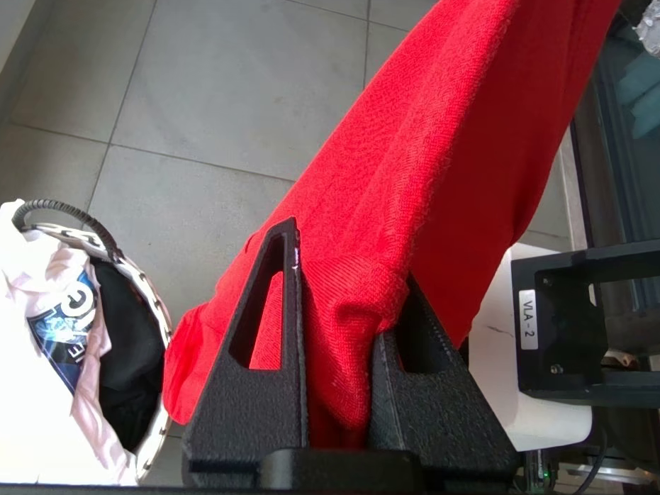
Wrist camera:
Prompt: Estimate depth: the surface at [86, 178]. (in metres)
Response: 0.987

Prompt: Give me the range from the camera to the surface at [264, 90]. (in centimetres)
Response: 121.7

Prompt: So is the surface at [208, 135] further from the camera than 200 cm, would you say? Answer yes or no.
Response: No

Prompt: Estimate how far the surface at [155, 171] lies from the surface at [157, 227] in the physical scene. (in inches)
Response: 5.7

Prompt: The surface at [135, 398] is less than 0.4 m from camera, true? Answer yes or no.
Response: No

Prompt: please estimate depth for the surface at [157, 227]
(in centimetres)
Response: 99.2

